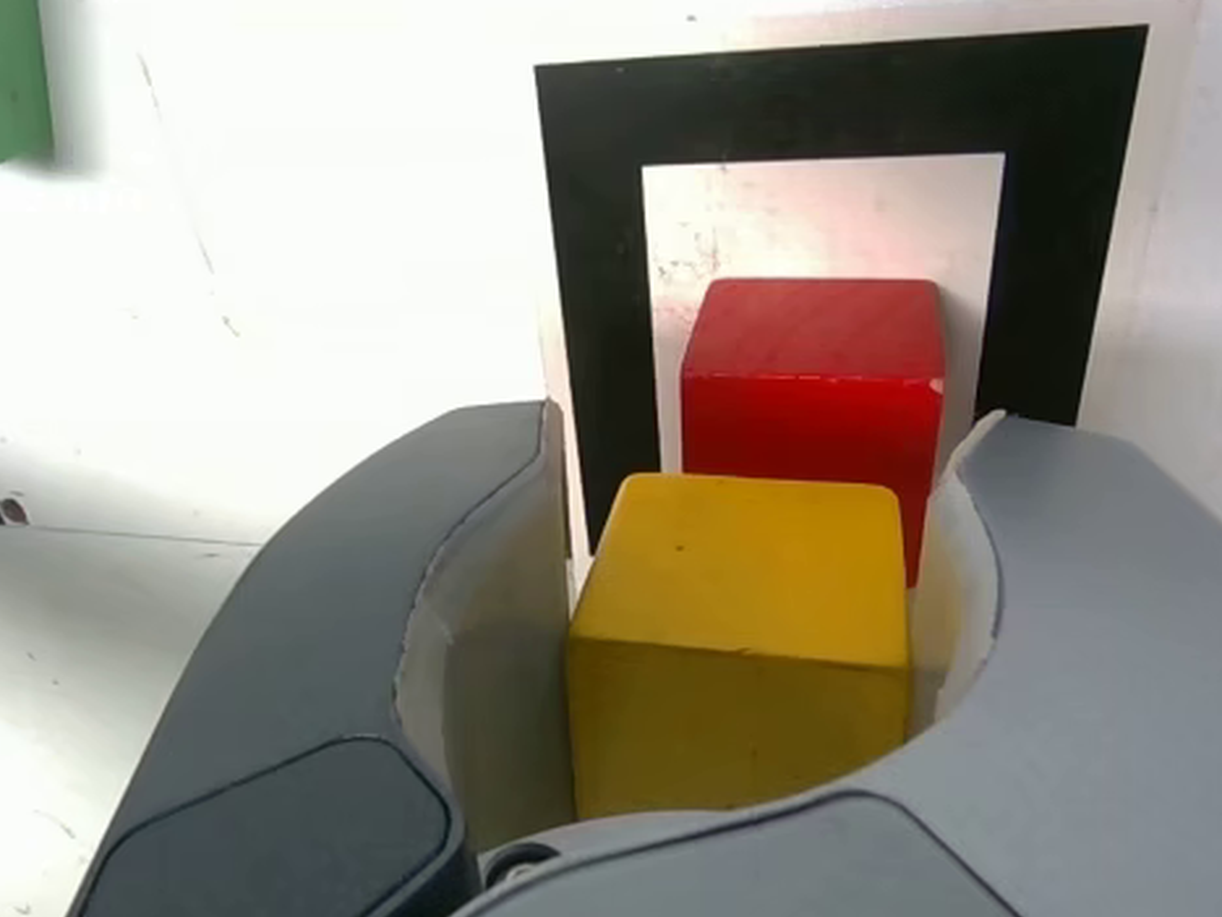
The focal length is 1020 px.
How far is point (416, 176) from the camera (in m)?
0.196
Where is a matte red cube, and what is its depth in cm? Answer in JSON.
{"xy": [818, 382], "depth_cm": 15.8}
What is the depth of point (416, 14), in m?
0.180
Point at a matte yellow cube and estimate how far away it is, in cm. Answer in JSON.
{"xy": [745, 646], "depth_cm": 11.5}
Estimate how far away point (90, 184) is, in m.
0.216
